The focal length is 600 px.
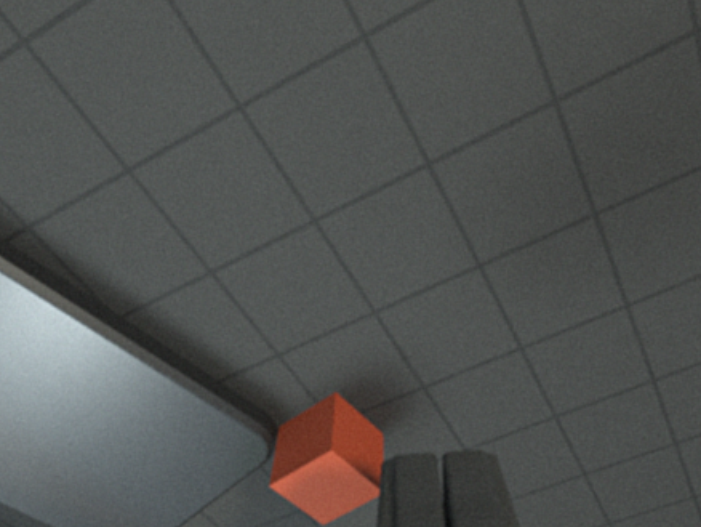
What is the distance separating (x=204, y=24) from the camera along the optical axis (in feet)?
0.365

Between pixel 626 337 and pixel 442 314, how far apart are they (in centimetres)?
4.6

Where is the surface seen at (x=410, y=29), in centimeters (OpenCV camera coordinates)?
(1.1, -4.1, 11.0)

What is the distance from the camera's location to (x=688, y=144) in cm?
11.8

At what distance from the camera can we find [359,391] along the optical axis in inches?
6.04

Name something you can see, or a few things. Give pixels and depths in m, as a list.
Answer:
- block (328, 460): 0.138 m
- phone (47, 388): 0.144 m

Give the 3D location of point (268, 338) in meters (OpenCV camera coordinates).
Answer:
(-0.020, 0.018, 0.146)

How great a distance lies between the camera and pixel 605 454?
6.42 inches

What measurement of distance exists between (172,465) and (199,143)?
8.5cm

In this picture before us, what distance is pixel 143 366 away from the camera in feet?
0.460

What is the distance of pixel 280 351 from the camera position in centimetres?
14.7

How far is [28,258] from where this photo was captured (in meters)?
0.134

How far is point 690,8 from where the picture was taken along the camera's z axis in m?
0.106
